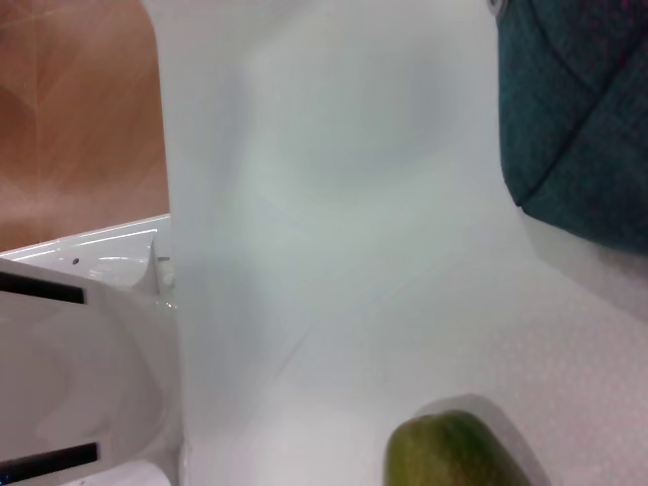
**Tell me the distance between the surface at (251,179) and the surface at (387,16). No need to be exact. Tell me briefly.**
About 79 millimeters apart.

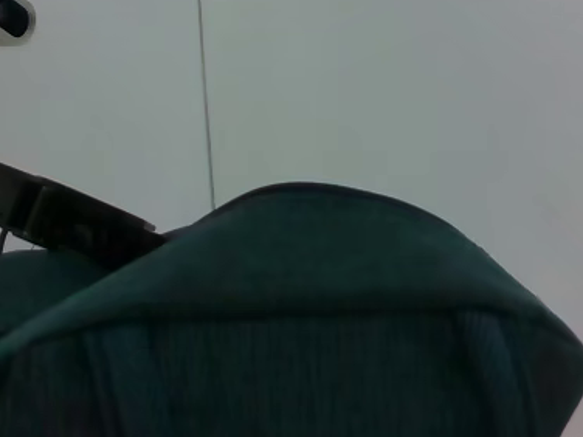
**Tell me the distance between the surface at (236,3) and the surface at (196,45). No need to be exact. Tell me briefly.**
About 54 millimeters apart.

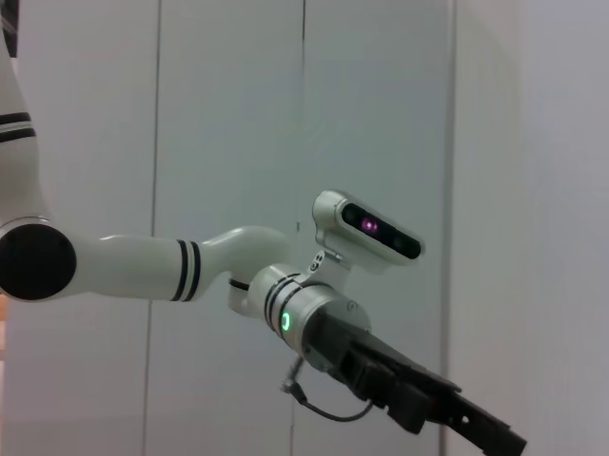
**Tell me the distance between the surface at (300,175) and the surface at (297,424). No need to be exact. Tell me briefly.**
About 570 millimeters apart.

